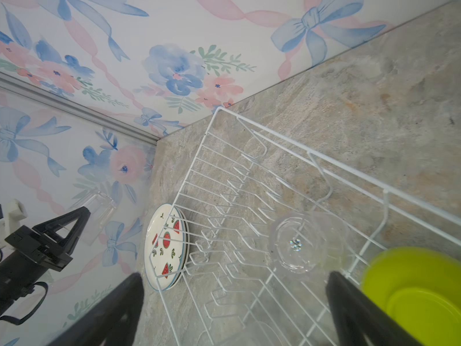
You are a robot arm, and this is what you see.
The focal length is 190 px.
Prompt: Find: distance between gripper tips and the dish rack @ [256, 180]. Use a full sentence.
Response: The distance from the fingertips to the dish rack is 30.8cm.

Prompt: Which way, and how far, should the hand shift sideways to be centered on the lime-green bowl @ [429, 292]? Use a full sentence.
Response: The side-to-side move that centers the gripper on the lime-green bowl is 15.9cm right.

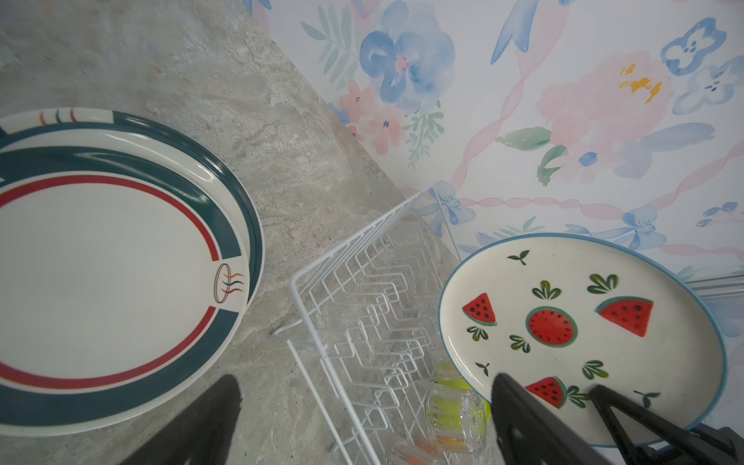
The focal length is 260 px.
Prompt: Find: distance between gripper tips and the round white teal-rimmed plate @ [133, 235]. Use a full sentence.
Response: The distance from the fingertips to the round white teal-rimmed plate @ [133, 235] is 22.2cm.

